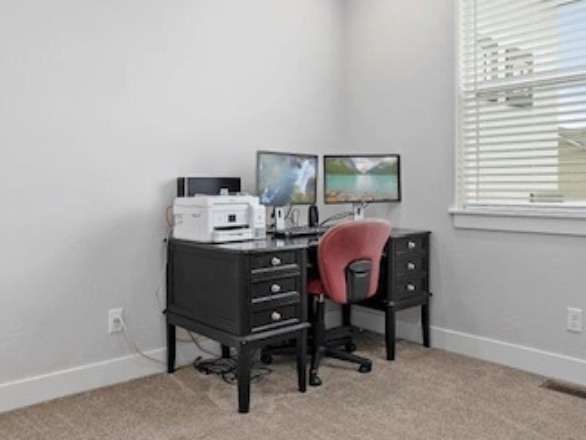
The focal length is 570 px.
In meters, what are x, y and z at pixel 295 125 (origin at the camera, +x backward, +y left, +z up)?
(-3.91, -0.02, 0.66)

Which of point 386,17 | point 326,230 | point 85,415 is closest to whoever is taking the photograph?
point 85,415

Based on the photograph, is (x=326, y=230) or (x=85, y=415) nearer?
(x=85, y=415)

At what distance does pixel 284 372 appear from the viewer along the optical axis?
3.24 m

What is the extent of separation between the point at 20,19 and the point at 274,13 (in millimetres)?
1636

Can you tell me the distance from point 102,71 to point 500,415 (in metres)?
2.58

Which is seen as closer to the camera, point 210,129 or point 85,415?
point 85,415

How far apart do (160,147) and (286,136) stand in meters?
0.98

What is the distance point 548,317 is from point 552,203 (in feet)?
2.06

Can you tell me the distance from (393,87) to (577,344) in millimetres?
1944

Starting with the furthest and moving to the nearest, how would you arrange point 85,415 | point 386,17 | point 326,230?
point 386,17 → point 326,230 → point 85,415

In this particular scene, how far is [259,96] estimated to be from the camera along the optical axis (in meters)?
3.68

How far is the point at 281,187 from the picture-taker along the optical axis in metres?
3.38

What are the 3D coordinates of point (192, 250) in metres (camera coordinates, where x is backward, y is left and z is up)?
(-3.00, 0.53, -0.16)

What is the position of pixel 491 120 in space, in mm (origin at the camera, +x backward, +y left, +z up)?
(-3427, -1192, 605)

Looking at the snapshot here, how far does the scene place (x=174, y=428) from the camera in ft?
8.24

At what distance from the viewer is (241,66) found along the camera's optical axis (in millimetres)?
3568

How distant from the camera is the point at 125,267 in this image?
309cm

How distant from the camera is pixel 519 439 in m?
2.41

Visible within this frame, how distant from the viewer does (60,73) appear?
280 cm

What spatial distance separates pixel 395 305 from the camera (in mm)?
3424

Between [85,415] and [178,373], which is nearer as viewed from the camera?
[85,415]

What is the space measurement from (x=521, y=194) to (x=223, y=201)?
174 cm
